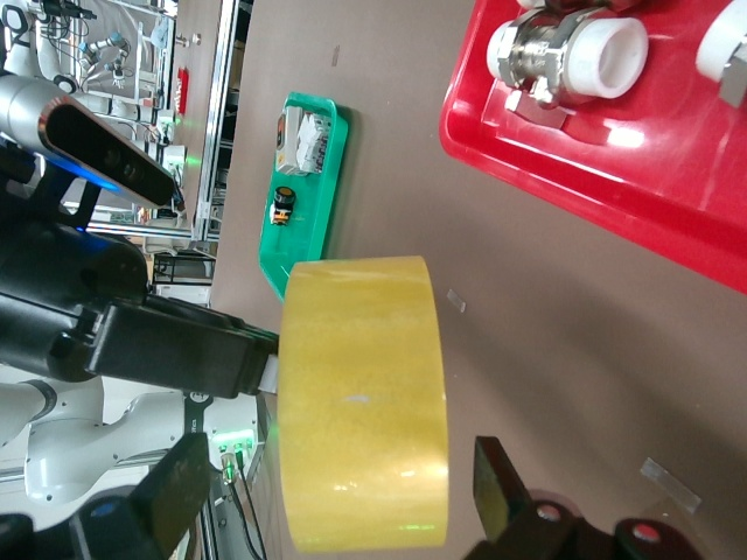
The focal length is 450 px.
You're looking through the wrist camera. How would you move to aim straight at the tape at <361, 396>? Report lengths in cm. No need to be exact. right: 1 centimeter and up: 2 centimeters
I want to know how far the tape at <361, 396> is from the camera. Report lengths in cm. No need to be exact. 15 centimeters
